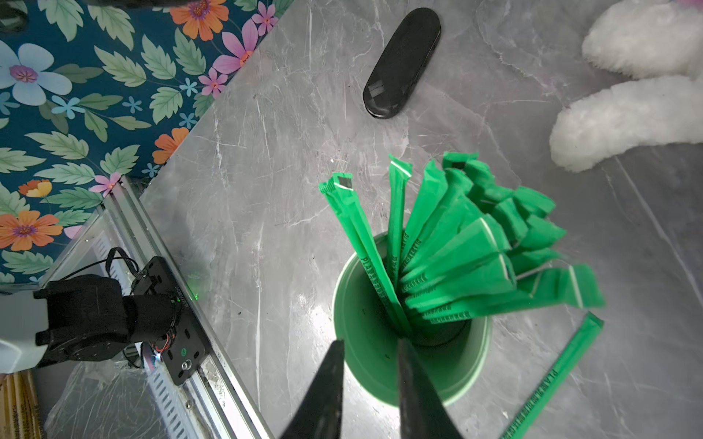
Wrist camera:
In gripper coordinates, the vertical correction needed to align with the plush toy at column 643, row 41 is 12.1 centimeters up.
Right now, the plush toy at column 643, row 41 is 37.2 centimeters from the gripper tips.
